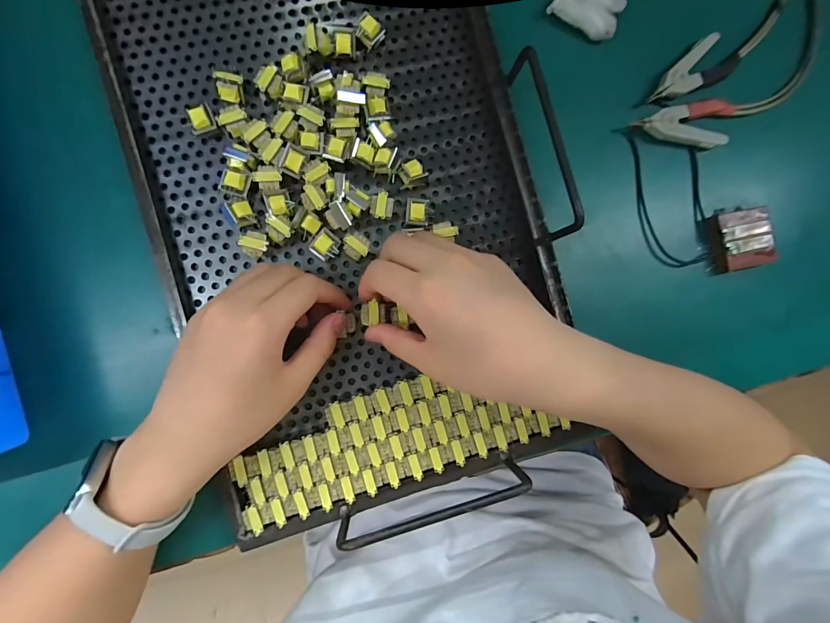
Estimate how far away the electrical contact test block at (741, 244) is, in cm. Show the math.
Edge pixels: (701, 246), (773, 231)
Actual span ≈ 6.3 cm
Span in pixels = √((773 − 701)² + (246 − 231)²) = 74 px
Focal length ≈ 390 px
Distance from the camera = focal length × actual span / span in pixels = 390 × 6.3 / 74 = 33.2 cm
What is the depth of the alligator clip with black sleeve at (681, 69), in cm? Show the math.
Edge pixels: (646, 103), (719, 33)
Actual span ≈ 8.4 cm
Span in pixels = √((719 − 646)² + (103 − 33)²) = 101 px
Distance from the camera = focal length × actual span / span in pixels = 390 × 8.4 / 101 = 32.4 cm
